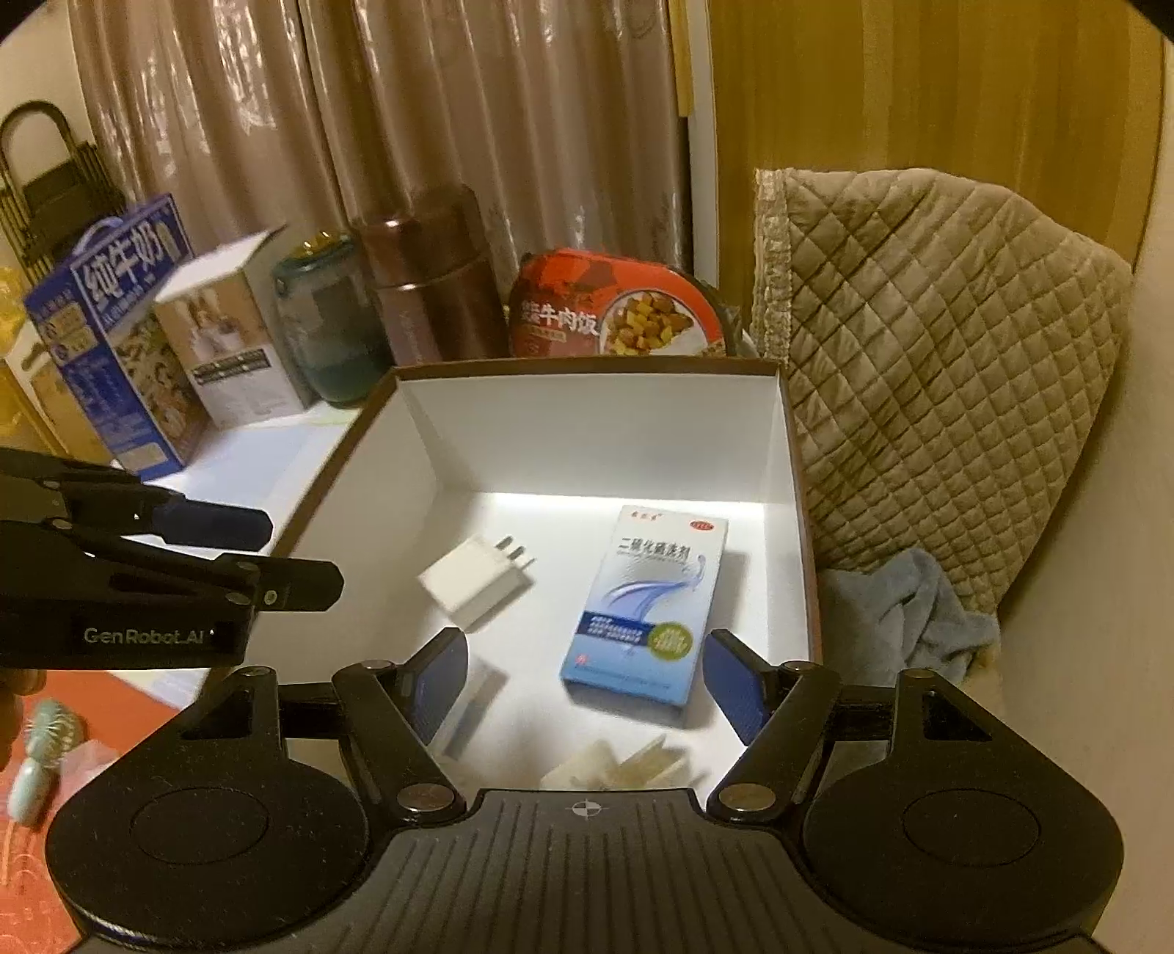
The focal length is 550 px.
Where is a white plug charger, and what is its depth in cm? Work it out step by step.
Location: (475, 574)
Edges: (440, 604), (506, 552)
Span in the image = √((506 - 440)² + (604 - 552)²) = 84 px
Physical span ≈ 5.2 cm
Depth = focal length · physical span / span in the image = 550 · 5.2 / 84 = 34.0 cm
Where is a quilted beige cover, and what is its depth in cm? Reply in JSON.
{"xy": [943, 329], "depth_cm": 39.6}
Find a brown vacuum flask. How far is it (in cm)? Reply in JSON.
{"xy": [430, 253], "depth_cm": 38.4}
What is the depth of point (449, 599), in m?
0.320
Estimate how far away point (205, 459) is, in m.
0.512
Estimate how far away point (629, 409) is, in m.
0.332
